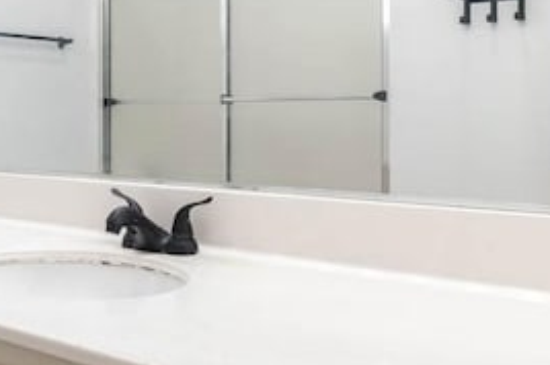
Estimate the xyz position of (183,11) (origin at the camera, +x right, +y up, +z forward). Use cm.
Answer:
(-21, 40, 174)

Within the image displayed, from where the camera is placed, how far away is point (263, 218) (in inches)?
51.4

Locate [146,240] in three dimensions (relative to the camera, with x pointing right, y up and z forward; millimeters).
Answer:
(-220, -100, 1292)

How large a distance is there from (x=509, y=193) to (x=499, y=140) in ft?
0.28

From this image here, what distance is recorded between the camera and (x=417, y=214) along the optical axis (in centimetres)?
117

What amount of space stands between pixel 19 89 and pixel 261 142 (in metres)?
0.73

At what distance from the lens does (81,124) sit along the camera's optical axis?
1.76m

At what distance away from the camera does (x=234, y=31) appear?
1663mm

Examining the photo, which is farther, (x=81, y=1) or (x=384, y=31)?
(x=81, y=1)

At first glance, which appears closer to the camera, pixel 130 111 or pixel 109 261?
pixel 109 261

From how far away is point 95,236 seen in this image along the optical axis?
146 centimetres

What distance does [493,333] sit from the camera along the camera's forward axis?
901mm

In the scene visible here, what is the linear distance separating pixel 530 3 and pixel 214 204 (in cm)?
60

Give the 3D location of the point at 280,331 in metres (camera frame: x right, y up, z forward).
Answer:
(0.00, -0.16, 0.86)

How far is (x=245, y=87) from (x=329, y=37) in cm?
23

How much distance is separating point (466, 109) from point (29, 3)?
3.86ft

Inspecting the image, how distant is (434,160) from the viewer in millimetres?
1279

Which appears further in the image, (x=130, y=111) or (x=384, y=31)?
(x=130, y=111)

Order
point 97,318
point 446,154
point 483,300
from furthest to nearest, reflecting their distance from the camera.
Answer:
point 446,154, point 483,300, point 97,318

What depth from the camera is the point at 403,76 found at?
1.36m

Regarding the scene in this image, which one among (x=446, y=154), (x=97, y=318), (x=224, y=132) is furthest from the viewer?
(x=224, y=132)

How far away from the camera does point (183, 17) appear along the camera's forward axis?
68.6 inches

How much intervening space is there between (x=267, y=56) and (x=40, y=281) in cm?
67
